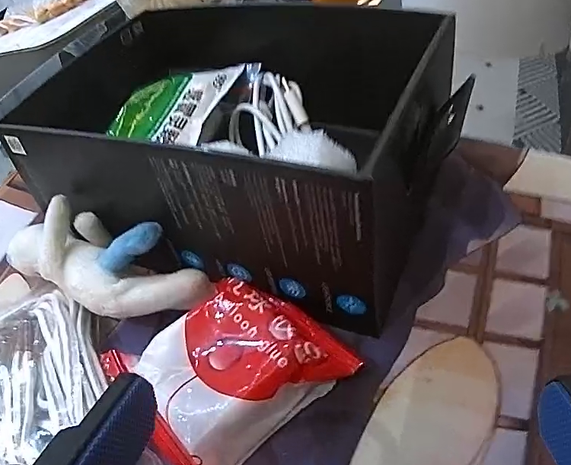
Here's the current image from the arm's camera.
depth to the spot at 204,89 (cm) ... 22.4
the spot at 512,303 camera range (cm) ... 16.0
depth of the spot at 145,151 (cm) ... 14.0
